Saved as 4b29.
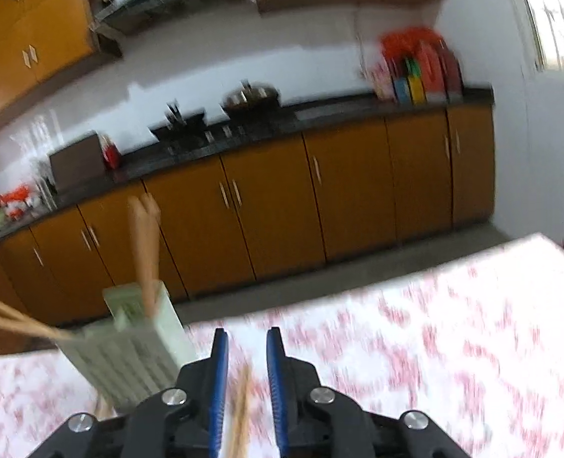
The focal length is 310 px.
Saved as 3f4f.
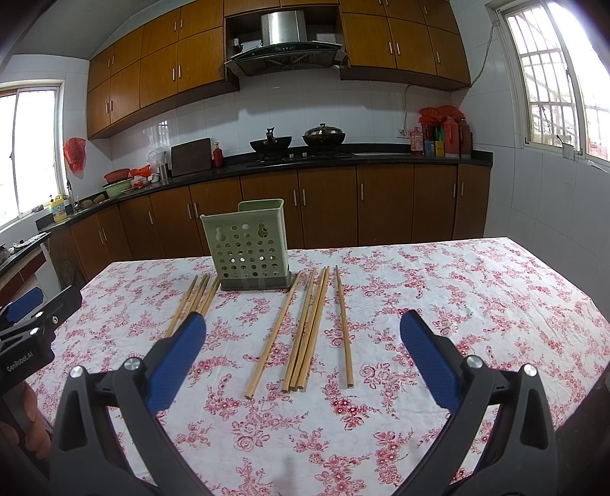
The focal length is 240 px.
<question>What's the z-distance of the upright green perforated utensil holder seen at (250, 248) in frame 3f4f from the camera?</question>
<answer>About 37 centimeters.</answer>
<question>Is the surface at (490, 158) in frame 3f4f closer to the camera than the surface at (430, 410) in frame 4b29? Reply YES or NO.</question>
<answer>NO.</answer>
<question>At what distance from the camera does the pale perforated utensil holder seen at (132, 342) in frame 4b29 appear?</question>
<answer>About 24 centimeters.</answer>
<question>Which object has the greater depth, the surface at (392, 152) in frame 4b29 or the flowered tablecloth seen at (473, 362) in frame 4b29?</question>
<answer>The surface at (392, 152) in frame 4b29.</answer>
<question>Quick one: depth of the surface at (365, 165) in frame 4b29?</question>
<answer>About 140 centimeters.</answer>
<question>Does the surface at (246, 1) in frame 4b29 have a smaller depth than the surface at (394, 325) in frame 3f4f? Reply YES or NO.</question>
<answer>NO.</answer>
